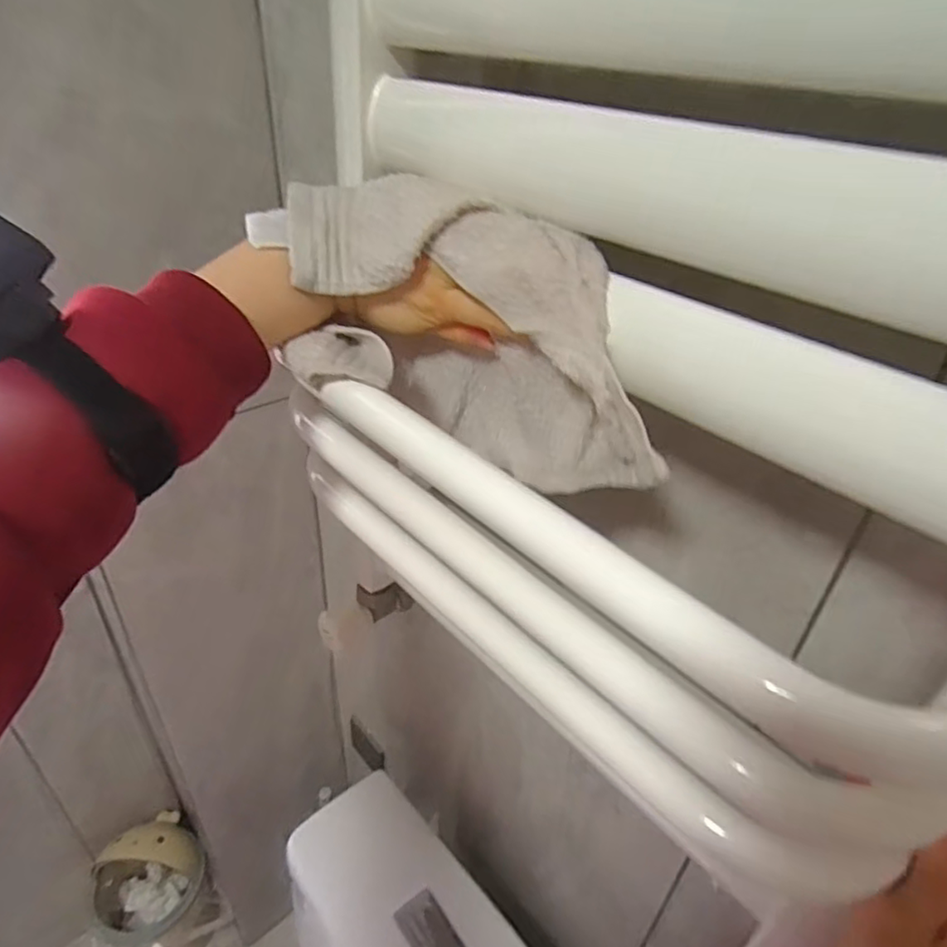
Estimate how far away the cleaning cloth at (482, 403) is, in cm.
33.3
